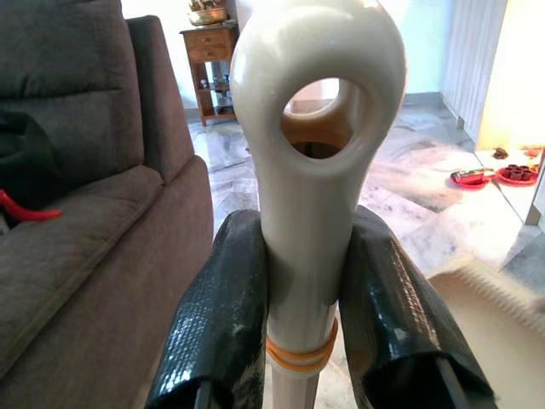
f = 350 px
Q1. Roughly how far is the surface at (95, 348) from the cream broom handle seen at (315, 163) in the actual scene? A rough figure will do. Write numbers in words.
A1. Six hundred sixty-six millimetres

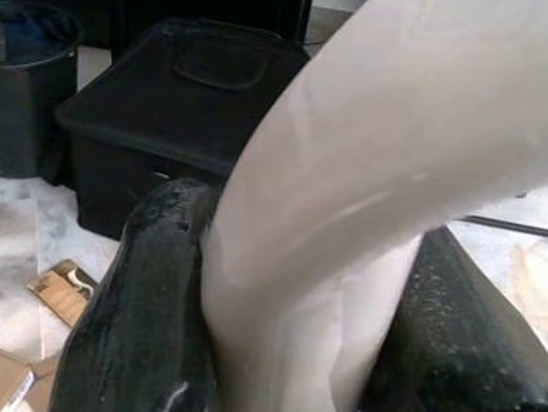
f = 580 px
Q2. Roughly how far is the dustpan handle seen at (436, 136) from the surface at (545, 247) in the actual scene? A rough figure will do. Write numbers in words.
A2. One thousand two hundred thirty-eight millimetres

